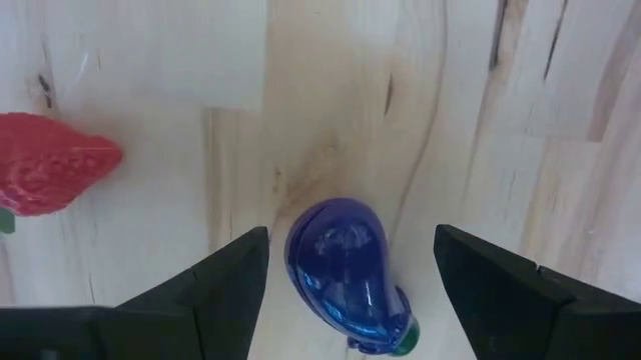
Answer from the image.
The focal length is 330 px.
claw tip to the red strawberry distance: 93 mm.
